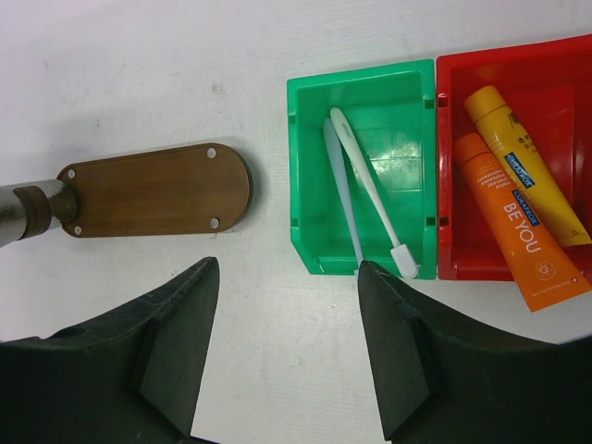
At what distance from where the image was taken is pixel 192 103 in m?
0.439

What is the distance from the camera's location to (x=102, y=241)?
507 mm

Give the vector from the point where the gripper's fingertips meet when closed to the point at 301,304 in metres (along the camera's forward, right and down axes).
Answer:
(0.256, 0.011, 0.075)

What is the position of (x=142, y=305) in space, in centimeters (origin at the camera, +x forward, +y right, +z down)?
(9.2, -3.8, 2.2)

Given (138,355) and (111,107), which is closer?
(138,355)

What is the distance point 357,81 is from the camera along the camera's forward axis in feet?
0.960

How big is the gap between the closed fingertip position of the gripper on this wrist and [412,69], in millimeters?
205

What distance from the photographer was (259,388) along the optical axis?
432mm

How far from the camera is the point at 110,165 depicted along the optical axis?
45.7cm

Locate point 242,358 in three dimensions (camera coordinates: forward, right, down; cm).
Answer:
(43.7, -6.2, 16.6)

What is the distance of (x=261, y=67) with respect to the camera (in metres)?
0.405

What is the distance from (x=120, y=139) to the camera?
483 mm

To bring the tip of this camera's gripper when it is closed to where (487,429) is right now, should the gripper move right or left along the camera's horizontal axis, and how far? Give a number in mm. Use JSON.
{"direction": "right", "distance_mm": 34}

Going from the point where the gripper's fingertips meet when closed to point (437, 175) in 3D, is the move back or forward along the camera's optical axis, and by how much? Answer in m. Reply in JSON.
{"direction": "forward", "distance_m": 0.124}

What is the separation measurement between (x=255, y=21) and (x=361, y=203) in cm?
23.5

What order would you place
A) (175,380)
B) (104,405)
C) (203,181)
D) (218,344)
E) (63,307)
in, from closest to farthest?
(104,405)
(175,380)
(203,181)
(218,344)
(63,307)

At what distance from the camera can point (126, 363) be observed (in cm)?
6.8

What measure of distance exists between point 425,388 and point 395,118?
317 mm

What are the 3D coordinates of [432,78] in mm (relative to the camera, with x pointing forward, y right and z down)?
(271, 104, -107)

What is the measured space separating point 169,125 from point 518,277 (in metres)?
0.406

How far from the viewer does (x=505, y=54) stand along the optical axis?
252 millimetres

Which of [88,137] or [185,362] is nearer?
[185,362]

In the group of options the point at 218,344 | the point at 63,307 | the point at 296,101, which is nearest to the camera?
the point at 296,101

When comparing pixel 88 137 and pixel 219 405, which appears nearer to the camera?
pixel 219 405

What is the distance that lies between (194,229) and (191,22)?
0.248 meters

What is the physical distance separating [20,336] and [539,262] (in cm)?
72.2

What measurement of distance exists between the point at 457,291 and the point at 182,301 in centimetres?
31.1
